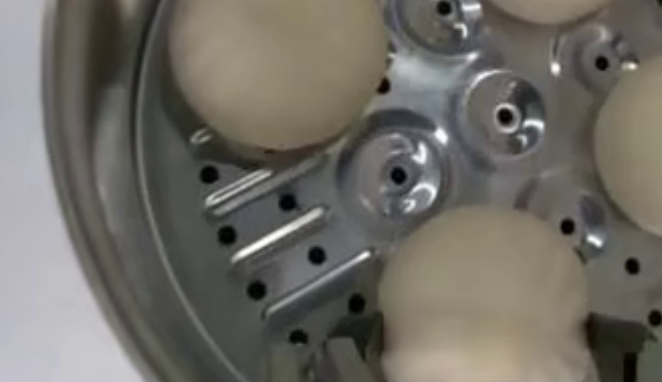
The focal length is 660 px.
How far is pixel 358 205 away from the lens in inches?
10.07

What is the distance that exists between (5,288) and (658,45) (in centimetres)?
35.7

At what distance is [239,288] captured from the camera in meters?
0.250

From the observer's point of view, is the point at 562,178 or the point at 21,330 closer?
the point at 562,178

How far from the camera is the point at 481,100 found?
260mm

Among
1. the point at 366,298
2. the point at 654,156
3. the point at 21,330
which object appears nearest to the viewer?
the point at 654,156

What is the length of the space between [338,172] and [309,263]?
0.036 metres

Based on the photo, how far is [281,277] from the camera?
252mm

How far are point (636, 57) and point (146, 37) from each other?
0.194 meters

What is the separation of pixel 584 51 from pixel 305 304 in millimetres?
152

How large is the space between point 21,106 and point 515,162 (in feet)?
0.963

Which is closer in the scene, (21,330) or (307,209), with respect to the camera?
(307,209)

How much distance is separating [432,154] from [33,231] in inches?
9.76

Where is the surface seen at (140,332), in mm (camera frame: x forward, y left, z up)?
(186, 48, -37)

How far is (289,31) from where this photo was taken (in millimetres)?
228

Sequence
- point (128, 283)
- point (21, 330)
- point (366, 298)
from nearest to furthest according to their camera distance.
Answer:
point (128, 283), point (366, 298), point (21, 330)

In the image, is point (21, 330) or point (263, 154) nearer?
point (263, 154)

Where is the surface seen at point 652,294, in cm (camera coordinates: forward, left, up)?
(25.0, -13.0, -4.2)

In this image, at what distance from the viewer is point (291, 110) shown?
0.769 ft

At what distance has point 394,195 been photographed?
256mm

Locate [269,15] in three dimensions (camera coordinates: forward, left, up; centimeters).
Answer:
(22.8, 2.0, 5.9)

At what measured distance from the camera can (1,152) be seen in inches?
16.03

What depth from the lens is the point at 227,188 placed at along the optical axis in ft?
0.844
